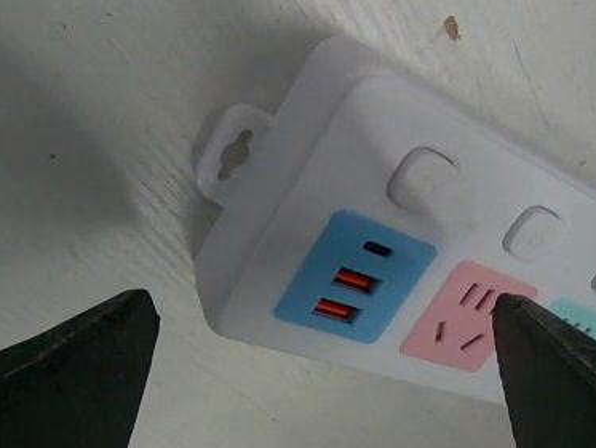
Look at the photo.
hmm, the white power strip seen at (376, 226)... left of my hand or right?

Right

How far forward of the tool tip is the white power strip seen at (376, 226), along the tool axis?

0.018 m

